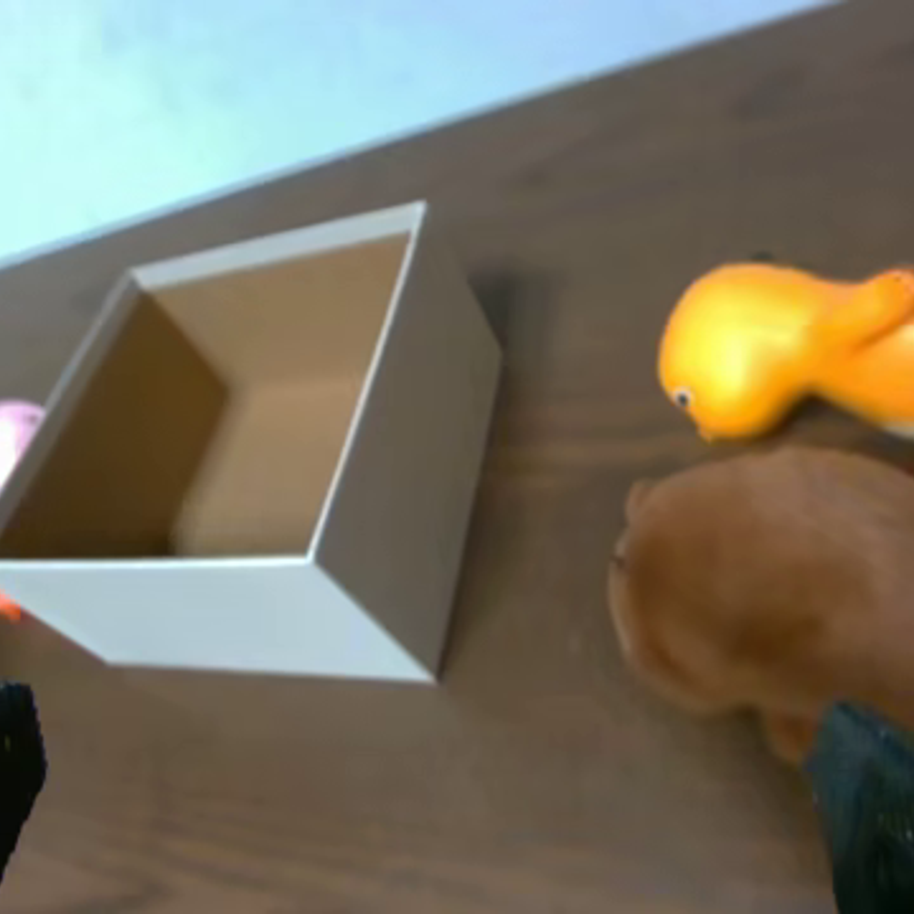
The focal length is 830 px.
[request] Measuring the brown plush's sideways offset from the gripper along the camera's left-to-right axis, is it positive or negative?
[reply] positive
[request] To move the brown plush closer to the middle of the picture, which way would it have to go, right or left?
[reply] left
